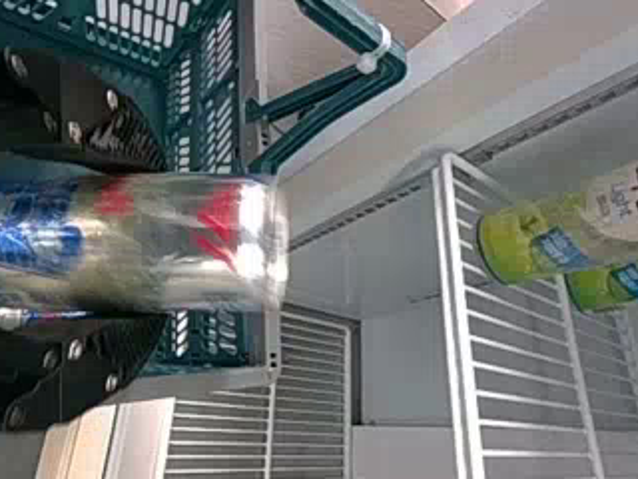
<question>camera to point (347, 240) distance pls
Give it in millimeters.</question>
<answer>495 mm.</answer>
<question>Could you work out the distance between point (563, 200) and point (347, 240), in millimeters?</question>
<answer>252 mm.</answer>
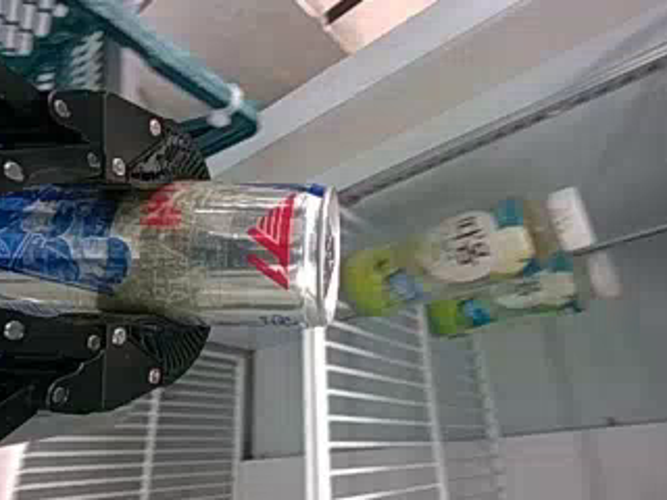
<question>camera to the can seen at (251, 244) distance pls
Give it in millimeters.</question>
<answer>147 mm.</answer>
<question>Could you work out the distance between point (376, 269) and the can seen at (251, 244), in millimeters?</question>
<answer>199 mm.</answer>
